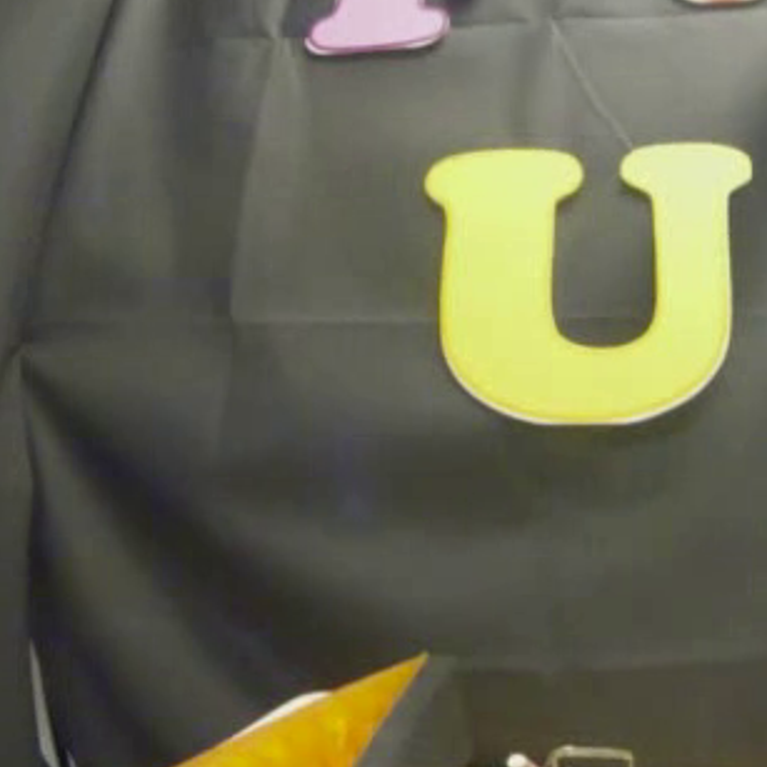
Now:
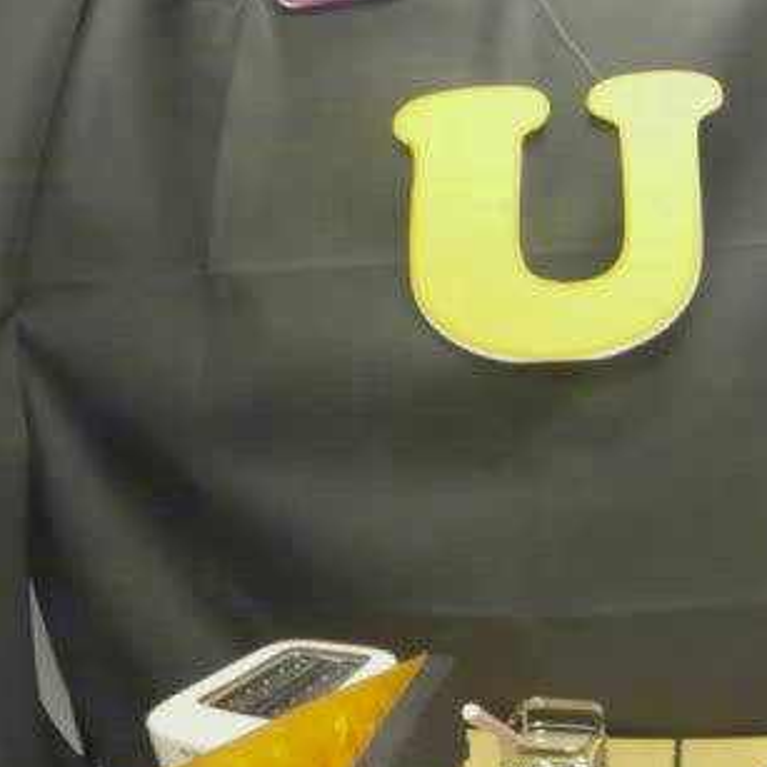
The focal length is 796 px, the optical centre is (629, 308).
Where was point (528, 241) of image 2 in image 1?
[560, 306]
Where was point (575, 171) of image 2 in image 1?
[606, 238]
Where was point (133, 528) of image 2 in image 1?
[142, 575]
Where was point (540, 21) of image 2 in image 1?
[572, 85]
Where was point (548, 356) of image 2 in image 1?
[578, 418]
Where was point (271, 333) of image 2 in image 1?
[294, 385]
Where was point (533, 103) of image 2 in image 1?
[566, 169]
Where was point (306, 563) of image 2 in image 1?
[322, 615]
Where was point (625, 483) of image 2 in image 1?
[650, 541]
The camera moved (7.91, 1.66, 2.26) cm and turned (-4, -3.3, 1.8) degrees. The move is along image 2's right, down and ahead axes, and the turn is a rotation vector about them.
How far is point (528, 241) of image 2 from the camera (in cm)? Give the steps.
In image 1: (560, 306)
Lens distortion: too large to triangulate
Depth ≈ 83.2 cm
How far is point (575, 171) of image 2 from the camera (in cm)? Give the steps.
In image 1: (606, 238)
Lens distortion: too large to triangulate
Depth ≈ 84.3 cm
